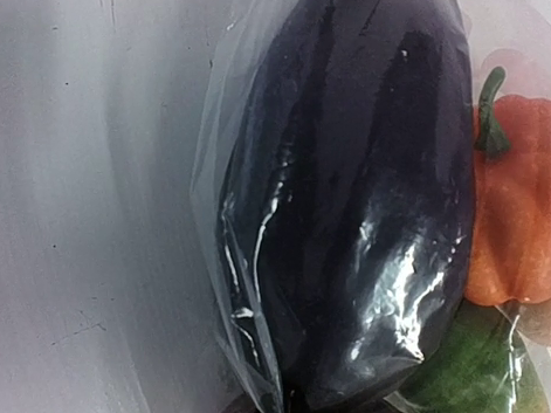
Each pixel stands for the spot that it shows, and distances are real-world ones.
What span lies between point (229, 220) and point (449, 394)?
105 mm

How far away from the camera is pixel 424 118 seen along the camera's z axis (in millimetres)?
89

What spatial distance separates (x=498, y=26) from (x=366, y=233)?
213 mm

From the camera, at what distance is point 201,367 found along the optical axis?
0.147m

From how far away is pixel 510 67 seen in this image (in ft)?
0.696

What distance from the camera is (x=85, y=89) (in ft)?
0.436

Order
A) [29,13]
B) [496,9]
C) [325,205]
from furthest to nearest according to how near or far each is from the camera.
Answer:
[496,9]
[29,13]
[325,205]

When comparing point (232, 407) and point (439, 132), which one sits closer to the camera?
point (439, 132)

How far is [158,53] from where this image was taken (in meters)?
0.141

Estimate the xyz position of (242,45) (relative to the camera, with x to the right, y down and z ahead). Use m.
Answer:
(-0.013, -0.065, 0.151)

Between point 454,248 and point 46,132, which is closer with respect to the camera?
point 454,248

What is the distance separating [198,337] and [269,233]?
0.079 m

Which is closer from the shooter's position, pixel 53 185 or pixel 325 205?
pixel 325 205

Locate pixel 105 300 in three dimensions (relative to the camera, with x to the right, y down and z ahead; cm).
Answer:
(-6.3, 3.5, 13.7)

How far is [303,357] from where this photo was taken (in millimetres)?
87

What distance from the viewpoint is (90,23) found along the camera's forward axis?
132 millimetres

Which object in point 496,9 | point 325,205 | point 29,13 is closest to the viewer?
point 325,205

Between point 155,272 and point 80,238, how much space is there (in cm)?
3.1

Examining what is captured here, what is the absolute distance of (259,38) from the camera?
5.99 inches

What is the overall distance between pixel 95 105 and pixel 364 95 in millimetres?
99

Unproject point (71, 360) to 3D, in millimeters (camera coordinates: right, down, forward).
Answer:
(-79, 59, 132)

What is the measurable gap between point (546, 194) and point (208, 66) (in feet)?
0.447

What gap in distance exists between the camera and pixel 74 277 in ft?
0.436
